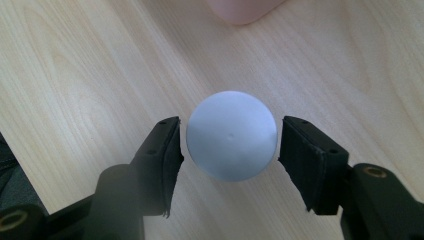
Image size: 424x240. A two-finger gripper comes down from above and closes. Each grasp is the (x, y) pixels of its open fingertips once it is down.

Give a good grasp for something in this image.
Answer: [[178, 130], [285, 133]]

